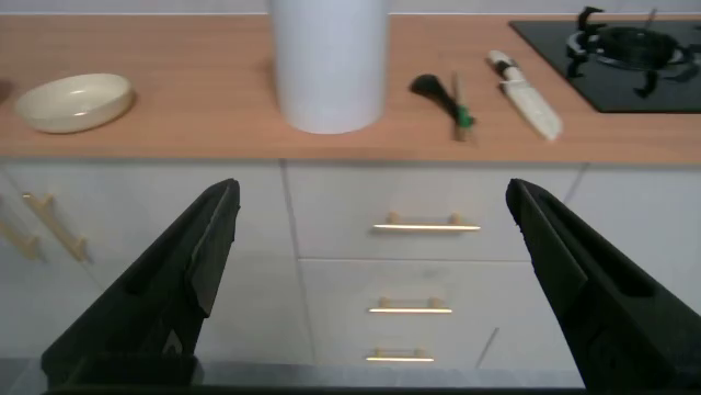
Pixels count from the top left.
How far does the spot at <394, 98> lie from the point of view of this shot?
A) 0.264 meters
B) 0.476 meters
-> B
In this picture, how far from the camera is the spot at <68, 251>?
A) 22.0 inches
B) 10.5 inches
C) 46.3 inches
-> A
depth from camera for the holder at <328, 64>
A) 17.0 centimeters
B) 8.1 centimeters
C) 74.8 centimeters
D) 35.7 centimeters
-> D
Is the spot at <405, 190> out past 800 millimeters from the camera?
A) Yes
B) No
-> B
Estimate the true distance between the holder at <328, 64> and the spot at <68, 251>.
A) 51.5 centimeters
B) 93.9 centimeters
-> A
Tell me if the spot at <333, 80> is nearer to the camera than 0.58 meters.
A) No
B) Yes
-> B
